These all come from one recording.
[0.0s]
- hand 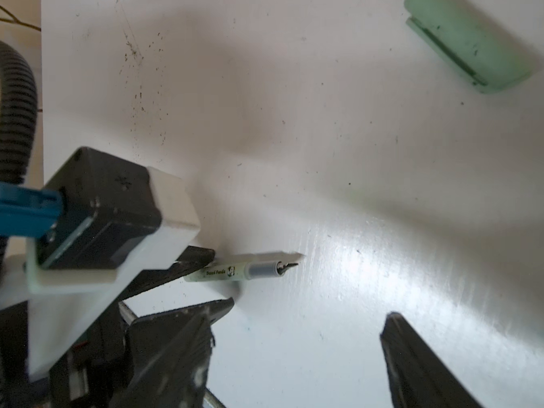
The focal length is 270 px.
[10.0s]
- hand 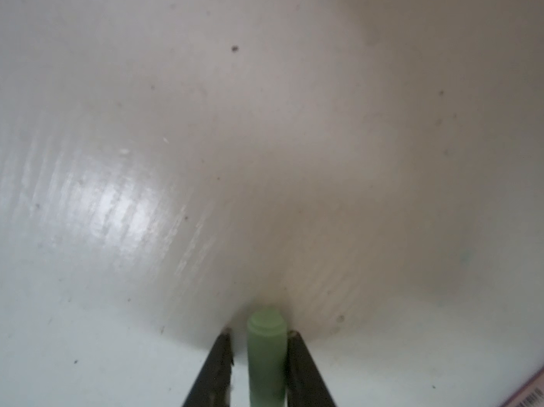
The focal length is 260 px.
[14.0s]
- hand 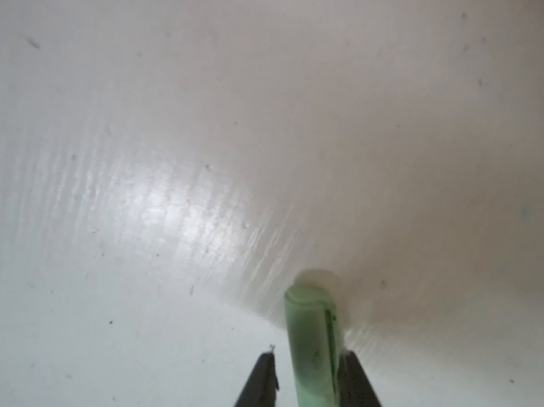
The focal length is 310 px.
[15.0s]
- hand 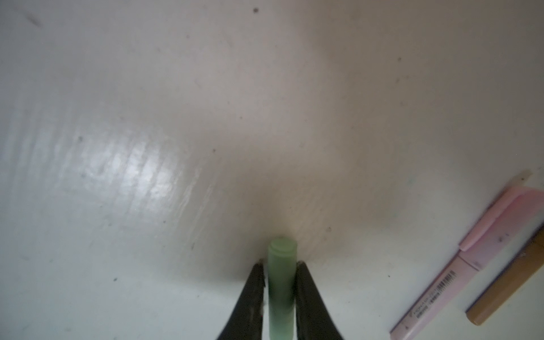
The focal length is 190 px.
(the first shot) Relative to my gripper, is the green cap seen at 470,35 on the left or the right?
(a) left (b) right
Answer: b
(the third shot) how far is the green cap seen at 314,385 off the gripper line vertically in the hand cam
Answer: Down by 1.5 cm
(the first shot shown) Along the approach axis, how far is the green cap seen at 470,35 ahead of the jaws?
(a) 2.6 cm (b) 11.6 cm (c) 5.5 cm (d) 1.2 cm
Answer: c
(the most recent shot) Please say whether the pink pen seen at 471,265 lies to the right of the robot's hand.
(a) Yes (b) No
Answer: a
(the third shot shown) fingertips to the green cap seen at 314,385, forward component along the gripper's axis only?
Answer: 0.6 cm
